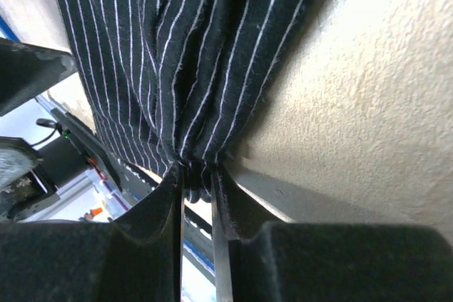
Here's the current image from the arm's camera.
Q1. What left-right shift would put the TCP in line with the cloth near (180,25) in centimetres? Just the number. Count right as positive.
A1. -0.4

